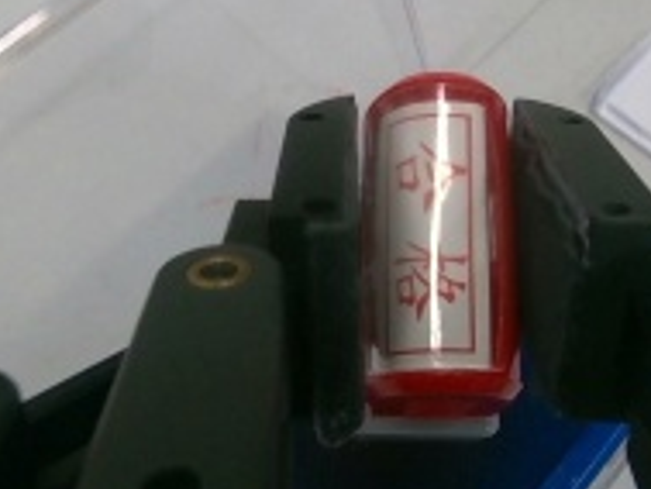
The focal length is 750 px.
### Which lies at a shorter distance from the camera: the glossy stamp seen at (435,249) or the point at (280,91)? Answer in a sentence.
Of the glossy stamp seen at (435,249) and the point at (280,91), the camera is closer to the glossy stamp seen at (435,249).

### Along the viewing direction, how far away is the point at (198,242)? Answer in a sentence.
Looking through the camera, the point at (198,242) is about 20.2 cm away.

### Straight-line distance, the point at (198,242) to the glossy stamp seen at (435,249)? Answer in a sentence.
In the real scene, the point at (198,242) and the glossy stamp seen at (435,249) are separated by 11.1 cm, point to point.

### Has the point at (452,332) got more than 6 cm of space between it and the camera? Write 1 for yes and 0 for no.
1

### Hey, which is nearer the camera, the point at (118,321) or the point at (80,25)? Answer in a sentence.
Of the point at (118,321) and the point at (80,25), the shallower in depth is the point at (118,321).

